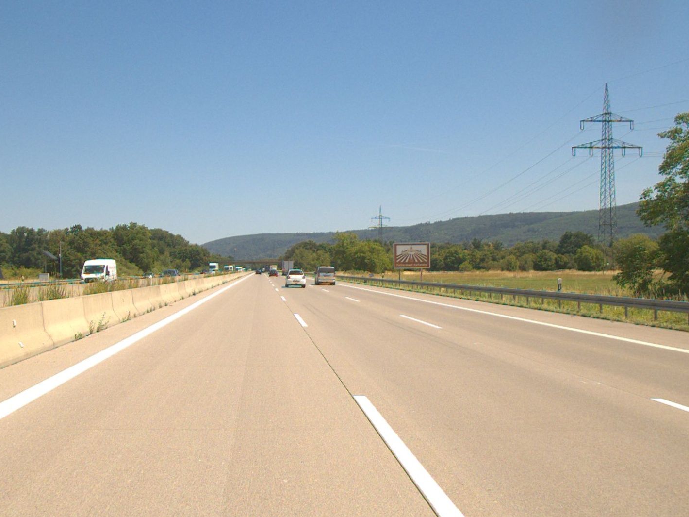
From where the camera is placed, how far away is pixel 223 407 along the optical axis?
28.8ft

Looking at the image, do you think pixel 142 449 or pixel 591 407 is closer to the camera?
pixel 142 449

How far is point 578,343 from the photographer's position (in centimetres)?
1761

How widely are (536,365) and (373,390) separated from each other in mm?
4181

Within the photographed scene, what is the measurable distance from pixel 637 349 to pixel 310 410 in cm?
1002

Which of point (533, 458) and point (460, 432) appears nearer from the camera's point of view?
point (533, 458)

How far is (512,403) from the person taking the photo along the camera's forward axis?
9312 millimetres

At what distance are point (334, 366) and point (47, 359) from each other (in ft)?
15.7

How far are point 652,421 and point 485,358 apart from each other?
5.82m

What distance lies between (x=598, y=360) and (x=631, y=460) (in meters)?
7.85

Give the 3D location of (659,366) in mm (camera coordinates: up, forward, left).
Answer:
(-1747, 13573, -5335)

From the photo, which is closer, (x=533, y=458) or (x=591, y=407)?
(x=533, y=458)

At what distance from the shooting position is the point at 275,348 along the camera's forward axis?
15.4m

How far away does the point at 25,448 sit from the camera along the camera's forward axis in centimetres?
652

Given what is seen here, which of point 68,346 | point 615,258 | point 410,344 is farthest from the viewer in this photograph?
point 615,258

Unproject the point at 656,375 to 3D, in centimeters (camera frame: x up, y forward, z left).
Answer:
(-171, 1221, -476)

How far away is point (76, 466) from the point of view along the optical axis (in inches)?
238

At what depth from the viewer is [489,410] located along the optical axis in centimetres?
895

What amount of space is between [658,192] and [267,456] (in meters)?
36.6

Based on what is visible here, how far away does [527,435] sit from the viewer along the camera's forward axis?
7626 mm

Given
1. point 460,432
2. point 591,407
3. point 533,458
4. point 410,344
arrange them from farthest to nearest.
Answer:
point 410,344
point 591,407
point 460,432
point 533,458

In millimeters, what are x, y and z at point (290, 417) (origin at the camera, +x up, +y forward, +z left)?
(-1595, 8214, 571)

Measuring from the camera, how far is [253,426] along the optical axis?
25.2 feet
